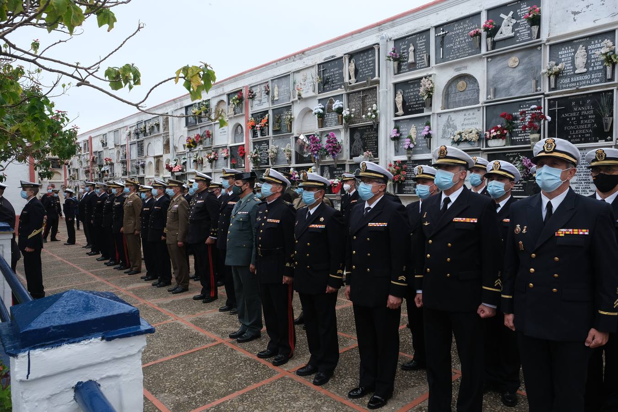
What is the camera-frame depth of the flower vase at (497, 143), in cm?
855.1
